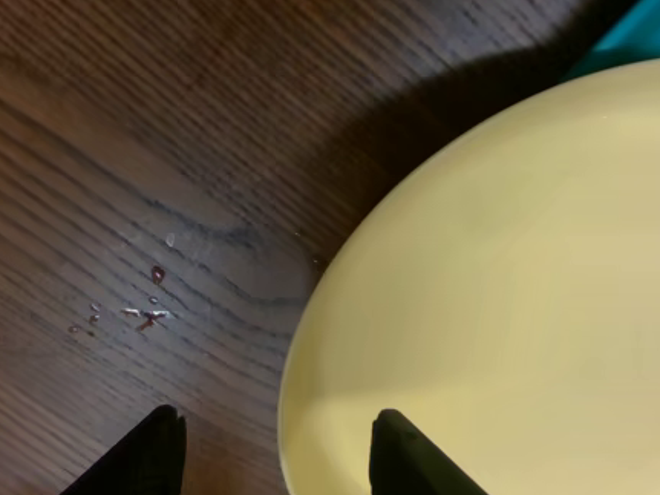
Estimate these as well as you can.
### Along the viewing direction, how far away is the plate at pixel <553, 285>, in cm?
16

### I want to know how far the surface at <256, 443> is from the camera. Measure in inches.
8

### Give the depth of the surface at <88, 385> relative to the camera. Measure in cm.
19

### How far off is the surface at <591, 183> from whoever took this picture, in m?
0.14

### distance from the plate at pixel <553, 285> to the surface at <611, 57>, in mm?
65

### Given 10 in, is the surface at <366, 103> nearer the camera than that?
yes

